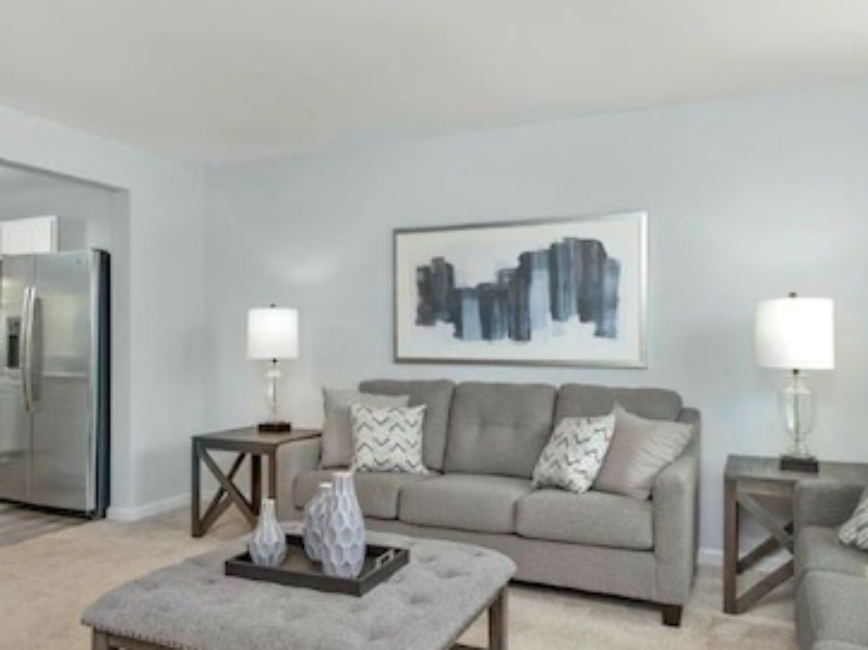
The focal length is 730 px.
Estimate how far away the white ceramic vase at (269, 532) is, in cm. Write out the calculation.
Endpoints: (273, 499), (257, 566)
True size ~ 20.9 cm
Size in the image = sqrt((273 - 257)**2 + (566 - 499)**2) = 69 px
Depth = focal length * true size / size in the image = 730 * 20.9 / 69 = 221.1 cm
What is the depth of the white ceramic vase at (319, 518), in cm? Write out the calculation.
Endpoints: (324, 481), (313, 563)
True size ~ 24.4 cm
Size in the image = sqrt((324 - 313)**2 + (563 - 481)**2) = 83 px
Depth = focal length * true size / size in the image = 730 * 24.4 / 83 = 214.6 cm
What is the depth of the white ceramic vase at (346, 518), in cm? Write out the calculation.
Endpoints: (347, 470), (342, 577)
True size ~ 31.0 cm
Size in the image = sqrt((347 - 342)**2 + (577 - 470)**2) = 107 px
Depth = focal length * true size / size in the image = 730 * 31.0 / 107 = 211.5 cm
